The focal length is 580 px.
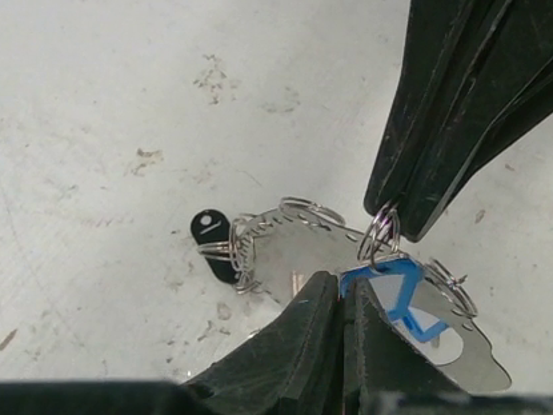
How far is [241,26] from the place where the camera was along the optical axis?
0.401m

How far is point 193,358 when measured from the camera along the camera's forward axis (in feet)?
1.053

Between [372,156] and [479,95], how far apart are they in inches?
9.28

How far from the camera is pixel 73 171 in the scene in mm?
362

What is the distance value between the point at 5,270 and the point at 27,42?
0.493 ft

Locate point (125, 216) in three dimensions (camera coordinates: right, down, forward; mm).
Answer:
(-85, 6, 351)

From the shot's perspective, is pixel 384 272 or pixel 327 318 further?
pixel 384 272

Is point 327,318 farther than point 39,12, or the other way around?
point 39,12

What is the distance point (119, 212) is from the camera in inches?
13.85

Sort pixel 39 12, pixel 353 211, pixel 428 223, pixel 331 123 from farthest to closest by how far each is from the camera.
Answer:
pixel 39 12, pixel 331 123, pixel 353 211, pixel 428 223

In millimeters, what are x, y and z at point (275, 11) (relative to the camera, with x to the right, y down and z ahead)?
(1, -136, 407)

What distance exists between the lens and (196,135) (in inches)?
14.60

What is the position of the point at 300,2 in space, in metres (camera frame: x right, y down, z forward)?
(0.018, -0.144, 0.410)

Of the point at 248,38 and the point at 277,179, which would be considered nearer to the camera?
the point at 277,179

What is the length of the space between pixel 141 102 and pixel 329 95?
0.119m

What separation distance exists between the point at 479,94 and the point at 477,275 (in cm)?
23.0

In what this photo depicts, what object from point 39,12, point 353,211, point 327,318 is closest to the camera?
point 327,318

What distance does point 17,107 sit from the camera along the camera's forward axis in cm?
37.7

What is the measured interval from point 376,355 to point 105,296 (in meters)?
0.269

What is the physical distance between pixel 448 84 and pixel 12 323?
280 millimetres

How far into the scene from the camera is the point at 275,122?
37.4 centimetres

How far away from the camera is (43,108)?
14.84 inches

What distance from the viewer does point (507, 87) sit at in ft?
0.417
